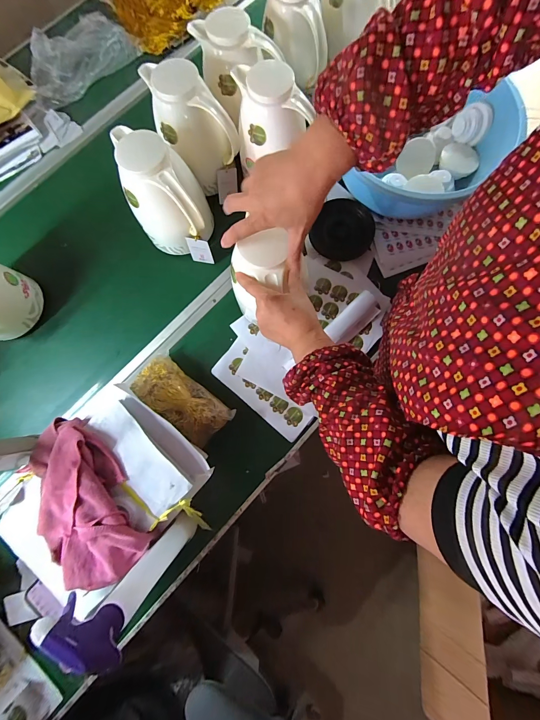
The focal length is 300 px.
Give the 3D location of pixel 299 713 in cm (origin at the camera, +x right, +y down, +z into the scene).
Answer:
(4.9, 57.5, 52.0)

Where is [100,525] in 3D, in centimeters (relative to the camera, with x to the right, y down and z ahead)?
(-23.5, 22.8, 43.5)

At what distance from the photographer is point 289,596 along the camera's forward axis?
3.026 ft

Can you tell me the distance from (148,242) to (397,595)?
128.7 centimetres

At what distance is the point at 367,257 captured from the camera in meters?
0.643

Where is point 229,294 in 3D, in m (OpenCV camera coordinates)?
(-0.087, -0.143, 0.640)

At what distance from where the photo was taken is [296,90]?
494 millimetres

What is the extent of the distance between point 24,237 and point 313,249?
0.739m

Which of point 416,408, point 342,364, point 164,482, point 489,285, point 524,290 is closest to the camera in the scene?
point 524,290

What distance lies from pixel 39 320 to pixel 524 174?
0.830 meters

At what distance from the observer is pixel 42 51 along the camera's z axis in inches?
27.53

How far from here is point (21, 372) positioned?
2.114 feet

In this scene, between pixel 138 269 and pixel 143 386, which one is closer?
pixel 143 386

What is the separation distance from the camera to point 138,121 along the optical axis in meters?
0.752

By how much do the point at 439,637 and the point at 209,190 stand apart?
1.261 meters

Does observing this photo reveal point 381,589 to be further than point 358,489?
Yes

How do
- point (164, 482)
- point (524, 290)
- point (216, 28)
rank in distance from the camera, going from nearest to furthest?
1. point (524, 290)
2. point (164, 482)
3. point (216, 28)

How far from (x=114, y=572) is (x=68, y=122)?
979 millimetres

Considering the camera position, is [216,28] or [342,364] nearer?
[342,364]

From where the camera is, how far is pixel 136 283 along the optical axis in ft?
2.142

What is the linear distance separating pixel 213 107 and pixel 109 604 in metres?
0.741

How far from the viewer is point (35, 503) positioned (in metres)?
0.469

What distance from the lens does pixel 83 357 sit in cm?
64.4
